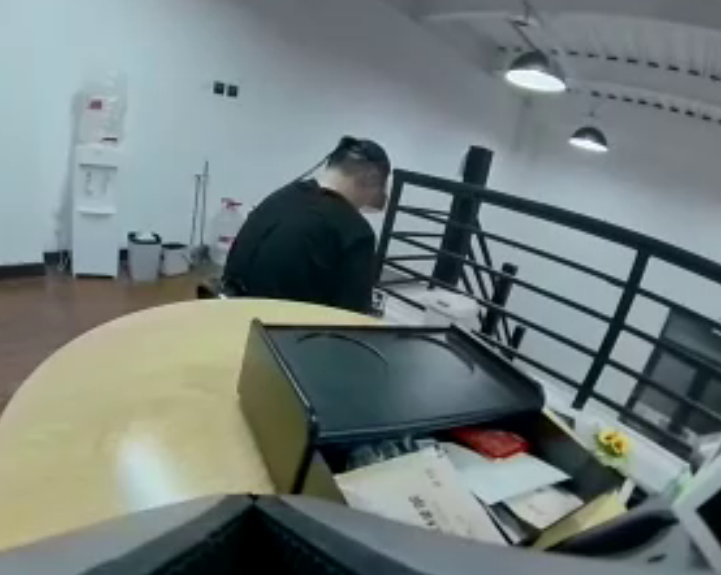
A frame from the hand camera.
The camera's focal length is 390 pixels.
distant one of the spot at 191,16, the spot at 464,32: The spot at 464,32
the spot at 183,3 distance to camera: 2.14m
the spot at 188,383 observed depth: 0.35m
